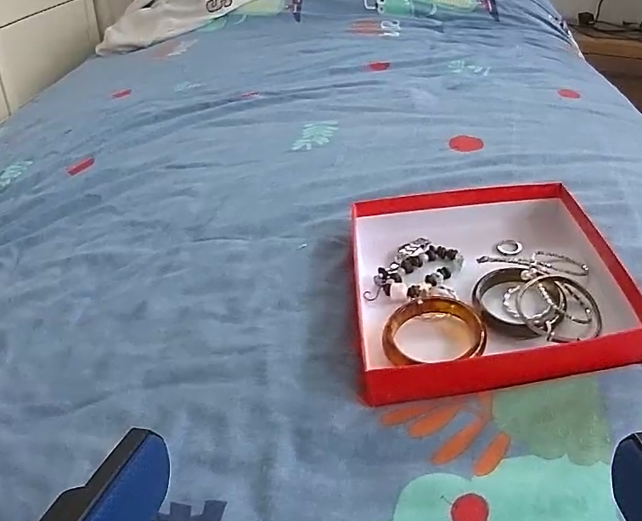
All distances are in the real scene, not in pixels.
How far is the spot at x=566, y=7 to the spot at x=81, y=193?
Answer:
1832 mm
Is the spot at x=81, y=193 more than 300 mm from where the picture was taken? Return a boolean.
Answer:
True
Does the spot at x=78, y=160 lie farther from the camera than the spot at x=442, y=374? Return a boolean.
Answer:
True
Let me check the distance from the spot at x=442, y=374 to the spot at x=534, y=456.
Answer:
79 mm
